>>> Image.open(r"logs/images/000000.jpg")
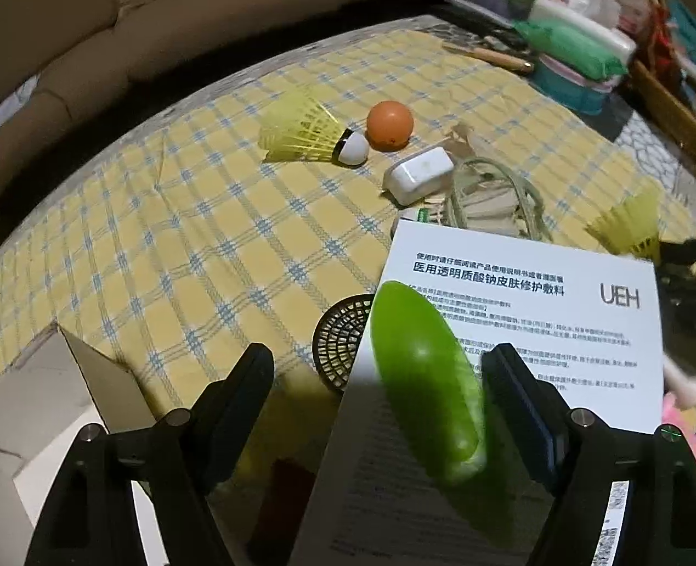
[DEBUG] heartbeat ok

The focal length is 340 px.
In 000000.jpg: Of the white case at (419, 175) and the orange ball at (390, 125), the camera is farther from the orange ball.
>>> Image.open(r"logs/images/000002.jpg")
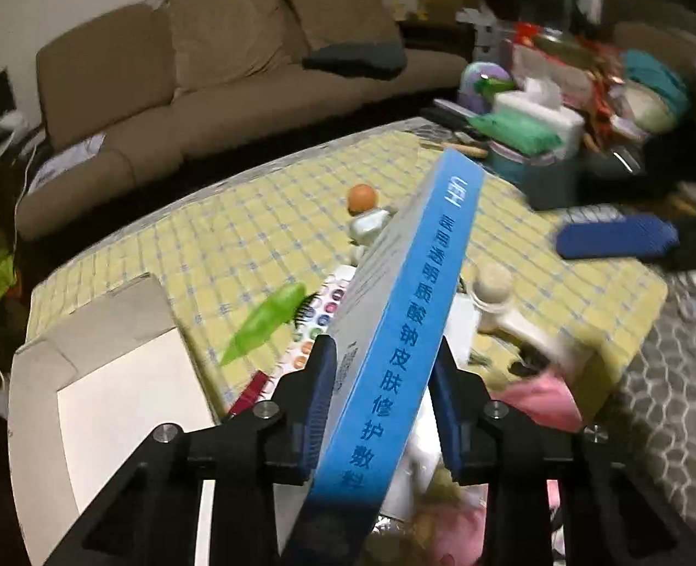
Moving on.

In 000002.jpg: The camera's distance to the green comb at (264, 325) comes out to 30 cm.
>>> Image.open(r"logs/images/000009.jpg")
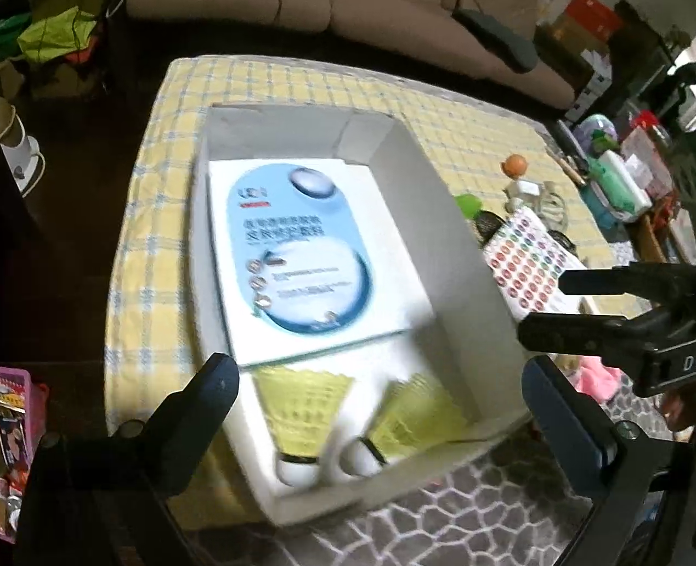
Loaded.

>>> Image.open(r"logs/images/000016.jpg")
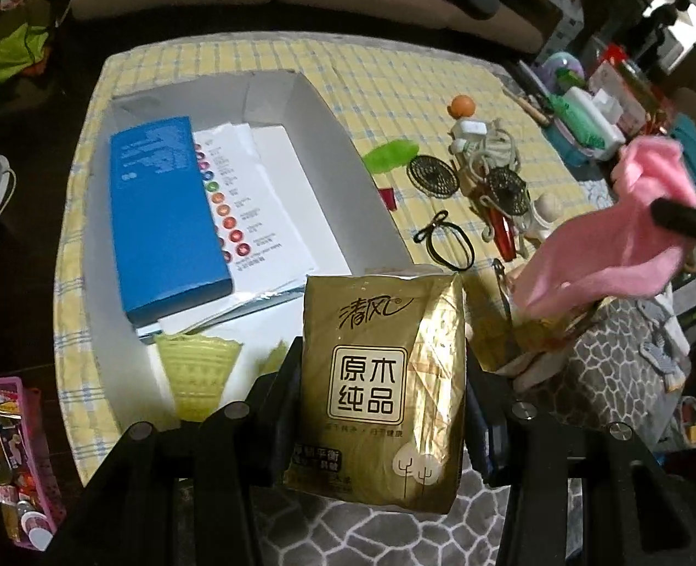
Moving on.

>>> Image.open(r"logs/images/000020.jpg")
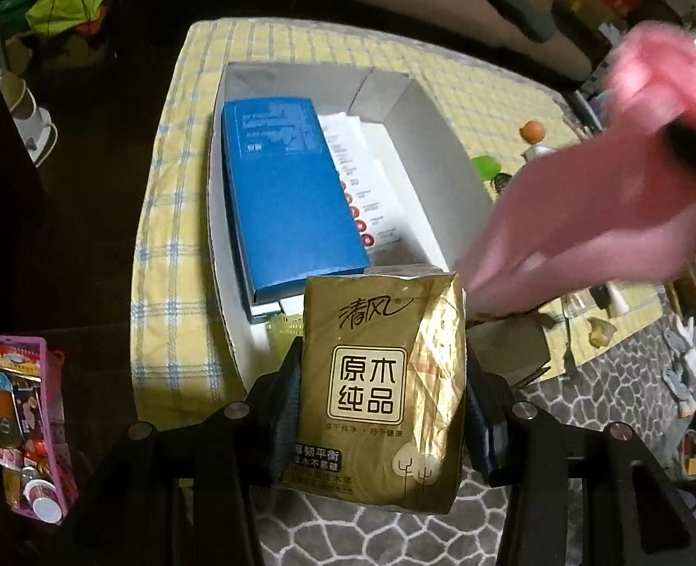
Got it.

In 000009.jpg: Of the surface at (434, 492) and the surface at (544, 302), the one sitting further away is the surface at (544, 302).
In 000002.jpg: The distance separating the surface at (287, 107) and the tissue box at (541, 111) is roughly 73 cm.
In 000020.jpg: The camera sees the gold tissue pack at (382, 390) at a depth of 9 cm.
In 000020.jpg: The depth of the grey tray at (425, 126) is 30 cm.
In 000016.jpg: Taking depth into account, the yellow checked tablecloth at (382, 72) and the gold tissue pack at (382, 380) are 51 cm apart.
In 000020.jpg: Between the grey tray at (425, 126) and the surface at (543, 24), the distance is 119 cm.
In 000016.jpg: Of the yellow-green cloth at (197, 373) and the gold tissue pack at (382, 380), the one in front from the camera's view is the gold tissue pack.
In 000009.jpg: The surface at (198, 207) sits 22 cm from the camera.
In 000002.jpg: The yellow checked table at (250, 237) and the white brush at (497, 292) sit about 29 cm from each other.
